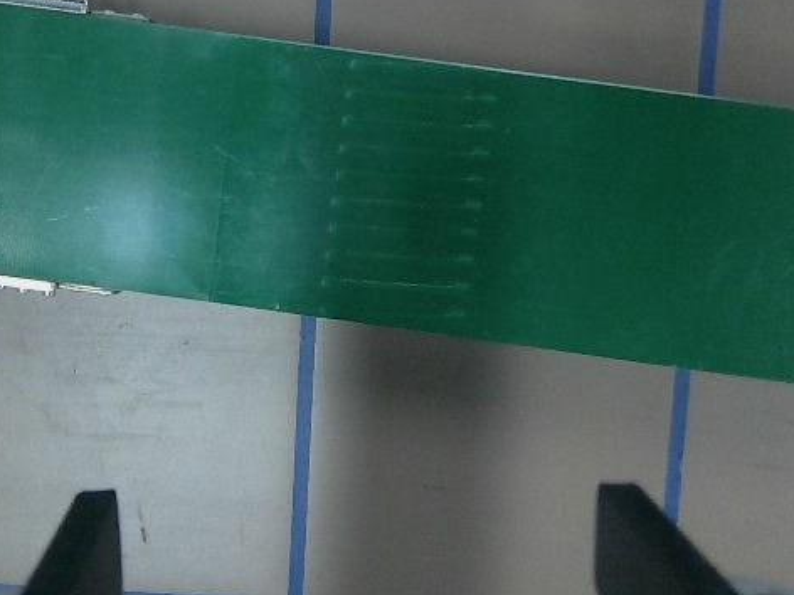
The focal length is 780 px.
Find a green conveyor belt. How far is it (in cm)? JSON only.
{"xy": [624, 222], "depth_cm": 42.9}
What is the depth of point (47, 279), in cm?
43.2
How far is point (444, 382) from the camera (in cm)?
50.4
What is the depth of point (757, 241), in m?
0.43
